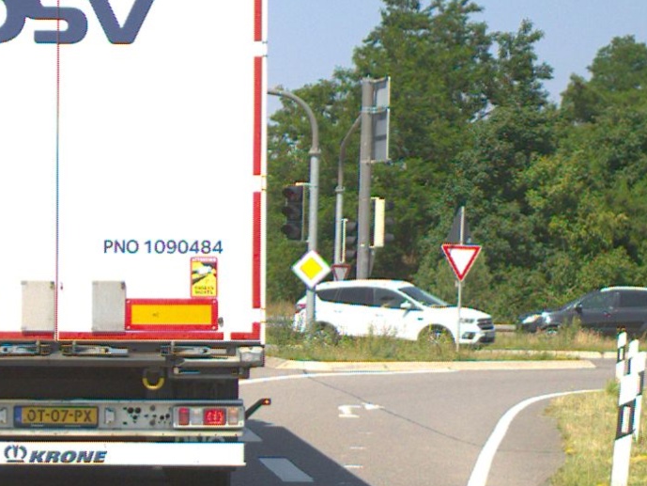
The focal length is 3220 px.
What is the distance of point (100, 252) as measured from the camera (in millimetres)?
19668

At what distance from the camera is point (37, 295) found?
19699 mm

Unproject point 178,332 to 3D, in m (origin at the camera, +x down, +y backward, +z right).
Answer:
(0.53, -19.42, -0.87)

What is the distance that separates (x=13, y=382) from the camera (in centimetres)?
2129

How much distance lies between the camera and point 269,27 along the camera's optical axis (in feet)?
63.8

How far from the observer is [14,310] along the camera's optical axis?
63.9ft

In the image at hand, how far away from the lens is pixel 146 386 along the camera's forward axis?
21.4 meters

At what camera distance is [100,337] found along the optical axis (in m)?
19.3

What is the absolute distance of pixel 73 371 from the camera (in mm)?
22797

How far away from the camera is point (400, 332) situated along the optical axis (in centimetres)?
6371
